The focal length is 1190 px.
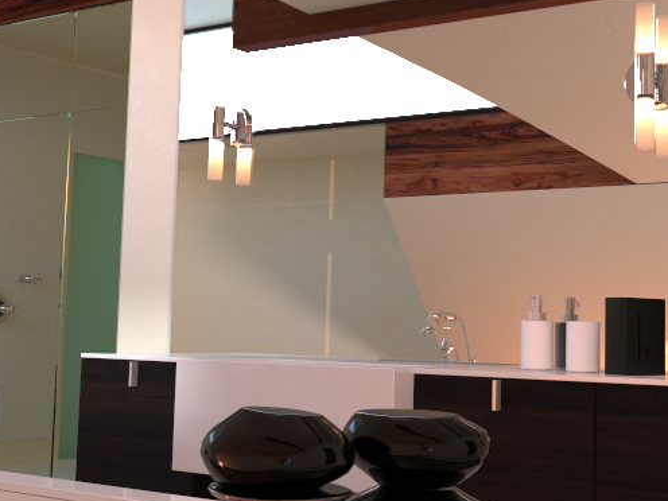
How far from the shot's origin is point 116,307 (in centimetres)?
510

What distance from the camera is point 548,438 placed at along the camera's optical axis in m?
2.42

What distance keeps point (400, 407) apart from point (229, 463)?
1.68 metres

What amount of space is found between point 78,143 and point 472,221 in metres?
2.82

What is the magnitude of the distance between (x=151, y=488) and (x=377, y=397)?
77 cm

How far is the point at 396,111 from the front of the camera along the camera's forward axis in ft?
10.2

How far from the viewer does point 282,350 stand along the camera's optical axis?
3.26 metres

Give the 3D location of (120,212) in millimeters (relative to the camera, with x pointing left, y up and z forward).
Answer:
(924, 166, 5134)

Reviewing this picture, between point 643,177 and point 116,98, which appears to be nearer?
point 643,177

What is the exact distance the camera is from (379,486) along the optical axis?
1011 millimetres

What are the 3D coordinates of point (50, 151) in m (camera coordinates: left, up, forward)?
(1.30, 0.45, 5.43)

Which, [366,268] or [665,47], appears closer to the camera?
[665,47]

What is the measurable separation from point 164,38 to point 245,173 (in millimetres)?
570

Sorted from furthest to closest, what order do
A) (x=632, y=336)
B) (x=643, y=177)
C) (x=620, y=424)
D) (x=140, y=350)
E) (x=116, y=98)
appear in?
(x=116, y=98)
(x=140, y=350)
(x=643, y=177)
(x=632, y=336)
(x=620, y=424)

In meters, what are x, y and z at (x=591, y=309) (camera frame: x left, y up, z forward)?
(-0.59, -0.13, 2.77)

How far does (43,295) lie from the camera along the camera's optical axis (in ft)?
17.6

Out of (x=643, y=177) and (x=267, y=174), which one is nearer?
(x=643, y=177)

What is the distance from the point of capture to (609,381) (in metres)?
2.35

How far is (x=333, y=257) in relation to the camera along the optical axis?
3.19m

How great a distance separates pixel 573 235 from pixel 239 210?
3.33 ft

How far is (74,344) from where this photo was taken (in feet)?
17.1

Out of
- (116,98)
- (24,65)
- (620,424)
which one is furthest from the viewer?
(24,65)

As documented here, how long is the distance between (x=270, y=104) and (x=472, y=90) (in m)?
0.64
